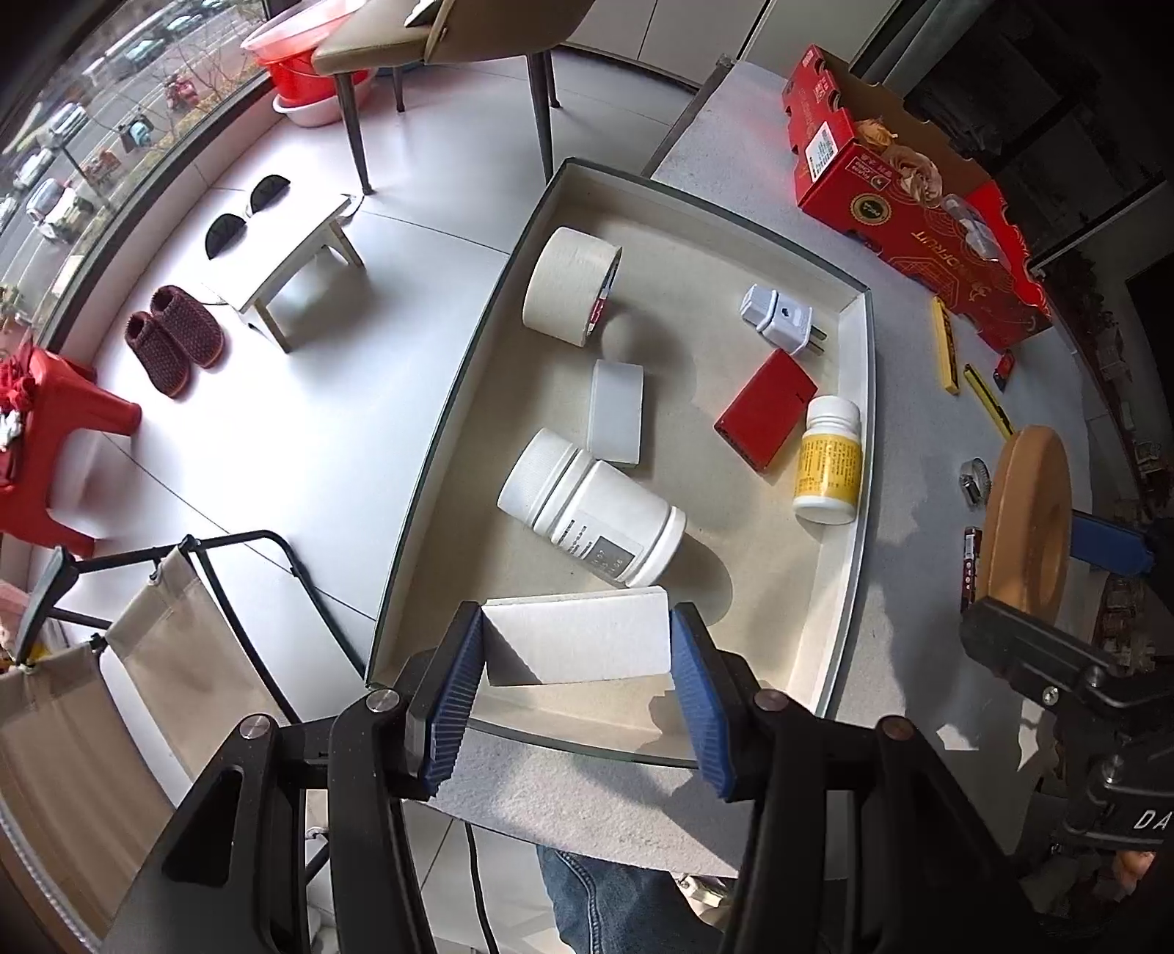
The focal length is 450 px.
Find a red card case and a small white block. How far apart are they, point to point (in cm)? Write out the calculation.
Red card case: pixel (767, 417), depth: about 21.0 cm
Small white block: pixel (617, 412), depth: about 19.7 cm
Difference in the image plane: about 7.7 cm
Depth difference = 21.0 - 19.7 = 1.3 cm
Distance = sqrt(difference in the image plane^2 + depth difference^2) = sqrt(7.7^2 + 1.3^2) = 7.8 cm
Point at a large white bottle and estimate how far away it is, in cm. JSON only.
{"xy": [595, 510], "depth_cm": 16.0}
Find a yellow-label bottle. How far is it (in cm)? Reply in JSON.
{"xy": [828, 463], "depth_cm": 19.2}
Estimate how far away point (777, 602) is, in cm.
20.8
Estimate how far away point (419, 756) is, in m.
0.06
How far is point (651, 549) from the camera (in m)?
0.16
